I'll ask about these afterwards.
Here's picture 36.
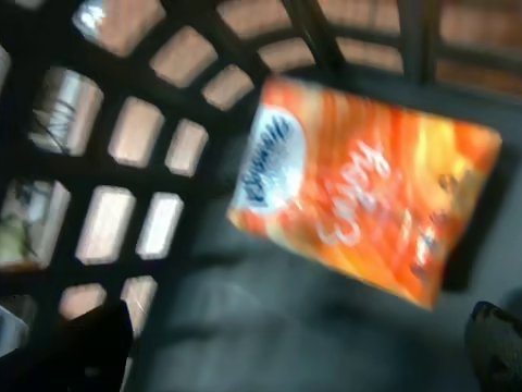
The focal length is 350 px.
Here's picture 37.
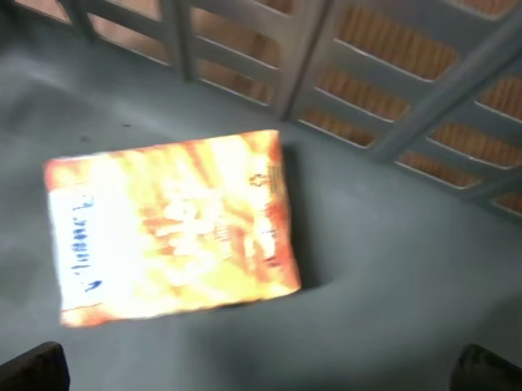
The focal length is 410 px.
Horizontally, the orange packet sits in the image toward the left.
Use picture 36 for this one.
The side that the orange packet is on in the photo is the right.
